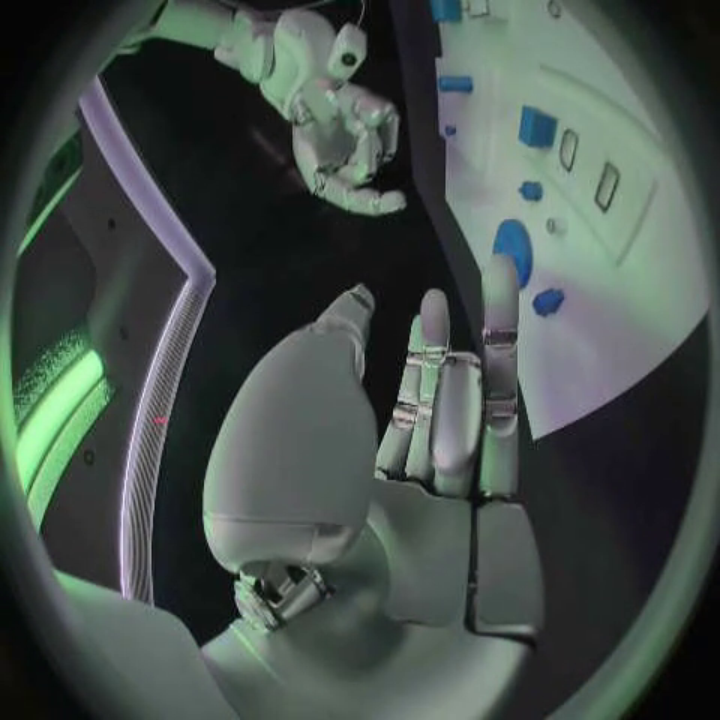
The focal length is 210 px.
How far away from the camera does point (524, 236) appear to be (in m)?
0.145

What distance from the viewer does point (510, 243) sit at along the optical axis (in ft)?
0.519

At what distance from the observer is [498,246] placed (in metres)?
0.175
